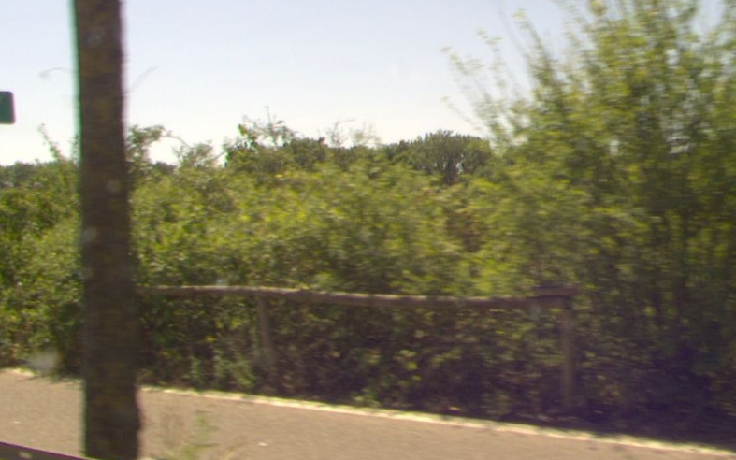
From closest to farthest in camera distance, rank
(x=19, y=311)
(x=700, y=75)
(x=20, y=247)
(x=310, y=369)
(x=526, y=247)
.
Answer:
(x=700, y=75), (x=526, y=247), (x=310, y=369), (x=19, y=311), (x=20, y=247)

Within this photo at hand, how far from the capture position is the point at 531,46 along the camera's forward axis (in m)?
6.21

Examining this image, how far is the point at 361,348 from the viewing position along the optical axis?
663cm

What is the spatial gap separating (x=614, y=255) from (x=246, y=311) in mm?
3600

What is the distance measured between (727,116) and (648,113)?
74 centimetres

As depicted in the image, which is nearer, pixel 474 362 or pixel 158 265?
pixel 474 362

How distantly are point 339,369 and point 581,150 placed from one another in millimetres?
2296

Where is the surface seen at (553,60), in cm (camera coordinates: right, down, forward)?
(125, -110, 609)

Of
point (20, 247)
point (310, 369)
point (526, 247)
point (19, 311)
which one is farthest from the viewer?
point (20, 247)

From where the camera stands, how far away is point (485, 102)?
619 cm

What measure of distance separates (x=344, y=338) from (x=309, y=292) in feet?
1.74

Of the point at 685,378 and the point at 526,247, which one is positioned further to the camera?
the point at 526,247

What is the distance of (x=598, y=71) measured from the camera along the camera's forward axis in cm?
566

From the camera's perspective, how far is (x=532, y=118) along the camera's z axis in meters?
6.32

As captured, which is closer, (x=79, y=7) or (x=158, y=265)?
(x=79, y=7)

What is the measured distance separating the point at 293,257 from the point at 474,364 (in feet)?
7.07

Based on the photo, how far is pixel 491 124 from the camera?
19.9 feet

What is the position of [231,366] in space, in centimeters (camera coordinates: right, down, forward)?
(-96, 95, 687)

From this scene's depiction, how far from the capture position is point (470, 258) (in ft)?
21.7

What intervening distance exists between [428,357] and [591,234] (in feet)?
4.89

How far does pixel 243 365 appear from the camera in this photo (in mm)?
6915

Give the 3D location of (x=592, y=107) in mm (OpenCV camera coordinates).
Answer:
(1421, -747, 5679)

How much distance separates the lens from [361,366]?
649 cm
